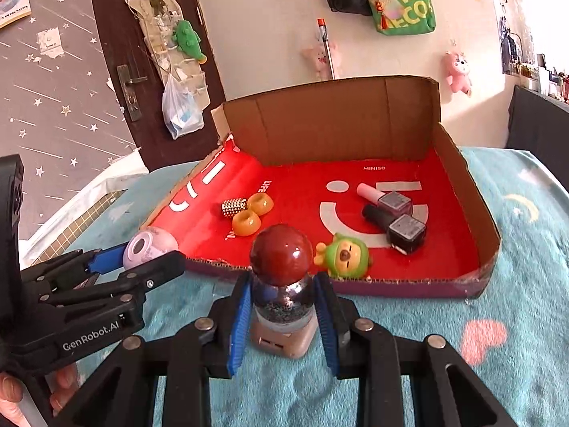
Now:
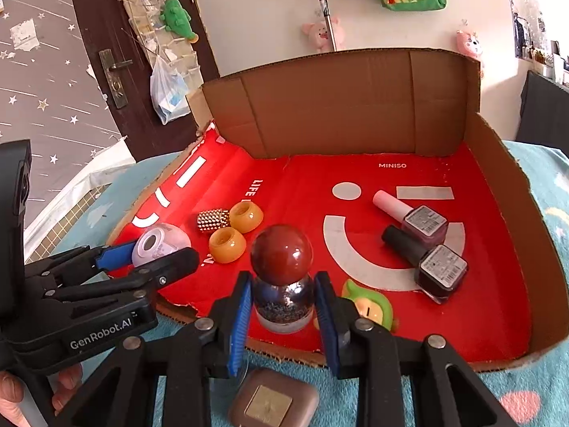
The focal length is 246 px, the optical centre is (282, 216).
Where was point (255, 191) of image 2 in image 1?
[265, 189]
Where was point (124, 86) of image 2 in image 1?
[139, 100]
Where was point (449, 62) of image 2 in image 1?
[416, 85]
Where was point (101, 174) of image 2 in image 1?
[117, 180]
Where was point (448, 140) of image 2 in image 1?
[419, 147]
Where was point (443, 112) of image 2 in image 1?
[413, 125]
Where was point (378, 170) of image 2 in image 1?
[363, 171]
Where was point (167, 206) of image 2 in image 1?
[195, 197]
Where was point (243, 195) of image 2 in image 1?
[256, 191]
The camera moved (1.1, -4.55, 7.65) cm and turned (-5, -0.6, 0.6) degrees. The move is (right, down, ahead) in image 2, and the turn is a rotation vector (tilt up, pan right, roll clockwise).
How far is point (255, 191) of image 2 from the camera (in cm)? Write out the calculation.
Same point in image 1: (265, 189)
Lens distortion: small
Corrected for the turn = (265, 189) rotated by (5, 0.6, -0.6) degrees = (267, 167)
Parallax in y = 167 − 191 = -24 px
Pixels from centre = 167 − 216 = -49 px
Depth = (focal length × move down − pixels from centre × move ahead) ÷ parallax = (246 × (-4.55) − (-49) × 7.65) ÷ (-24) = (-1119.3 − (-374.85)) ÷ (-24) = -744.45 ÷ (-24) = 31.0 cm
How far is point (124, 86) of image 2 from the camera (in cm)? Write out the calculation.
Same point in image 1: (139, 100)
Lens distortion: too large to triangulate
Depth by eye ≈ 72.0 cm
